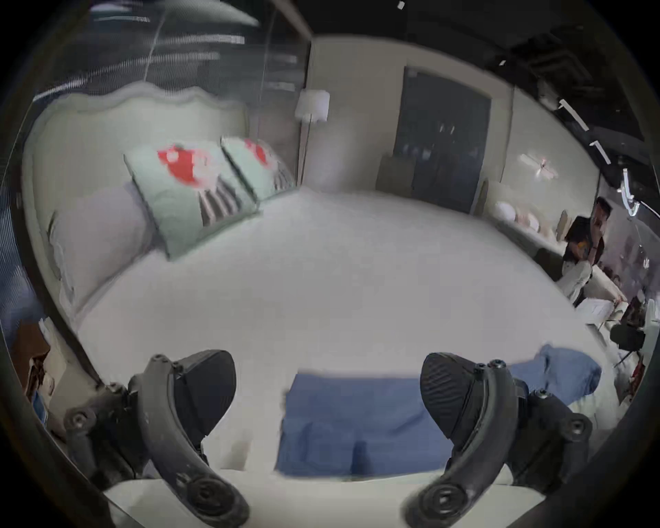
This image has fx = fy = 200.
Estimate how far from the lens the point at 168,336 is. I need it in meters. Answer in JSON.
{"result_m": 0.23}

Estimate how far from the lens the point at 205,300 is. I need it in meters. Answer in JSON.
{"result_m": 0.31}

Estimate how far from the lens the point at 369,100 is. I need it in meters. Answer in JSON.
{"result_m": 2.05}

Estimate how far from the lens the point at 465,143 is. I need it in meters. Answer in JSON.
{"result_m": 2.07}

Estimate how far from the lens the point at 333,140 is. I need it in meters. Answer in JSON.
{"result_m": 2.41}

